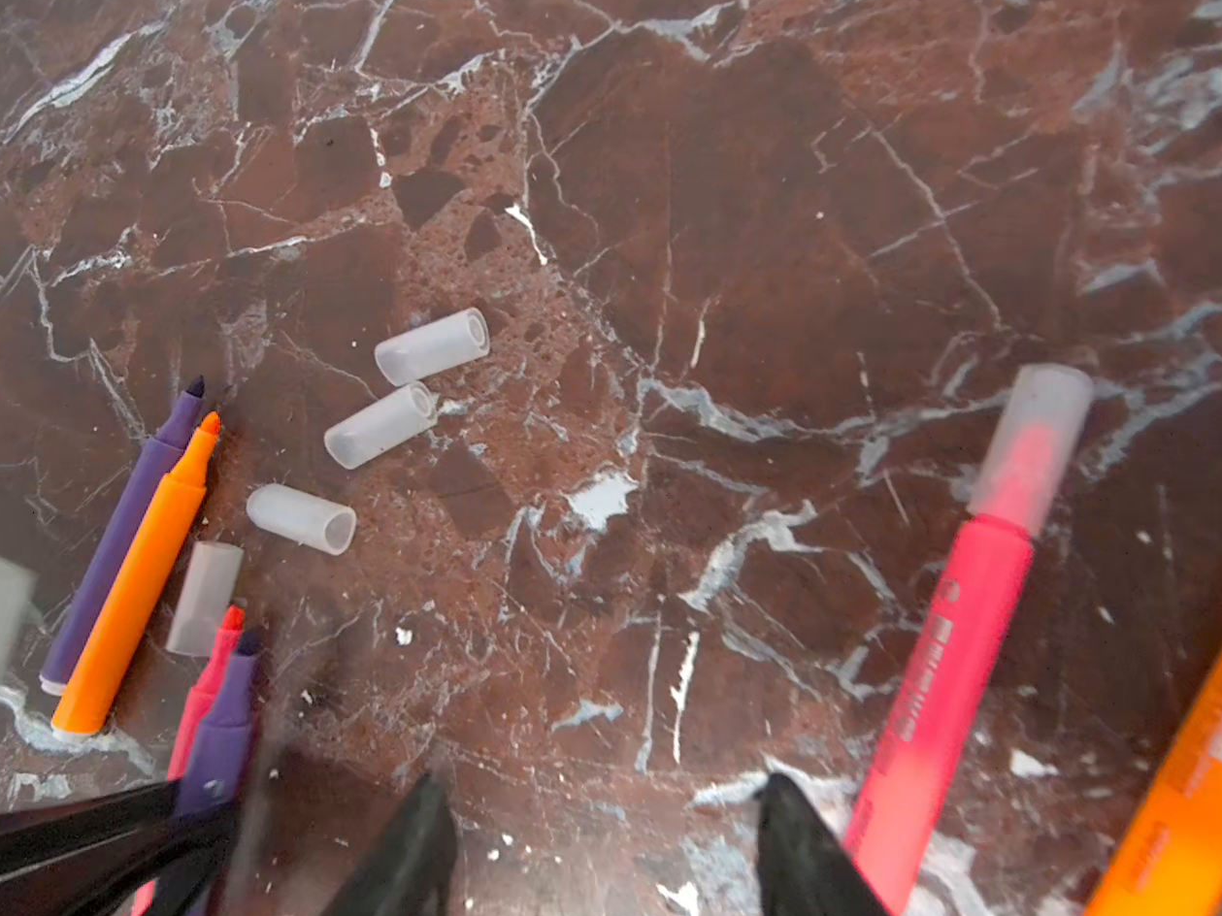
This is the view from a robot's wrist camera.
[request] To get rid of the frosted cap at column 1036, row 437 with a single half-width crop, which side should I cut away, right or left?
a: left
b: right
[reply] b
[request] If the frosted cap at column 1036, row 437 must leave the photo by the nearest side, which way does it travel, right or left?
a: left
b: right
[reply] b
